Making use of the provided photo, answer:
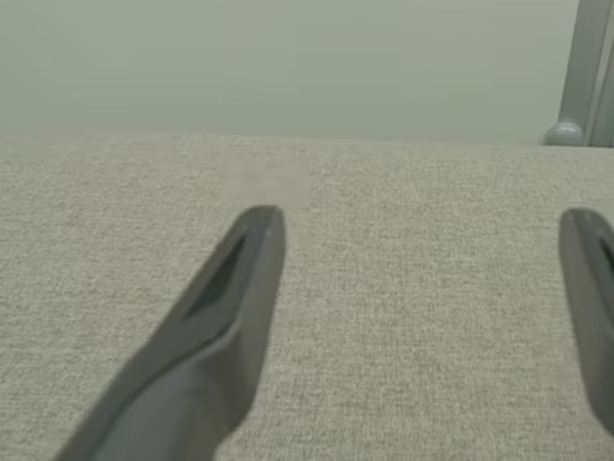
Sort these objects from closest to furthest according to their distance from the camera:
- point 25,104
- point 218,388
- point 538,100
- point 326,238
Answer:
1. point 218,388
2. point 326,238
3. point 538,100
4. point 25,104

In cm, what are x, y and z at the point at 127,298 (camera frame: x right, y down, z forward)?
(-6.8, 2.5, 27.3)

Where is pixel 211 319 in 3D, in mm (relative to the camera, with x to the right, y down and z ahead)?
(-11, 11, 85)

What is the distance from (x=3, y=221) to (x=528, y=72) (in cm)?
49.7

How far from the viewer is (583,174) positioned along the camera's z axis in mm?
345

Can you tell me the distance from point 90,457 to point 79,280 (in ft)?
0.742

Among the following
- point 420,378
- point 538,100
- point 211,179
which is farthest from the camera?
point 538,100

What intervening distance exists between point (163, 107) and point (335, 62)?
0.603 ft

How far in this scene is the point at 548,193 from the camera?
32.8 centimetres

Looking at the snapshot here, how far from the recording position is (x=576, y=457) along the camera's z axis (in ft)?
0.659

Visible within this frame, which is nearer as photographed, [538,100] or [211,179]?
[211,179]

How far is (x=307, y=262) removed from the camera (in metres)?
0.285

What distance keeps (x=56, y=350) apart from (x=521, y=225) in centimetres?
19.4

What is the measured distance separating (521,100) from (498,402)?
502 millimetres

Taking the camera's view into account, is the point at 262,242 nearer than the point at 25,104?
Yes

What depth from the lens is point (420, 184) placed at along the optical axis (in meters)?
0.335

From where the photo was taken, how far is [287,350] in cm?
24.4

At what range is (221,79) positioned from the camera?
27.06 inches

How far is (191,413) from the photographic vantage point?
7.7cm

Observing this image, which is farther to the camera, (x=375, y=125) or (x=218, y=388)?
(x=375, y=125)

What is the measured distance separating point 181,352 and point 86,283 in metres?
0.215

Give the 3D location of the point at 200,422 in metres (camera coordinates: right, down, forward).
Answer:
(-0.012, 0.021, 0.079)

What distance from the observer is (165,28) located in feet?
2.181
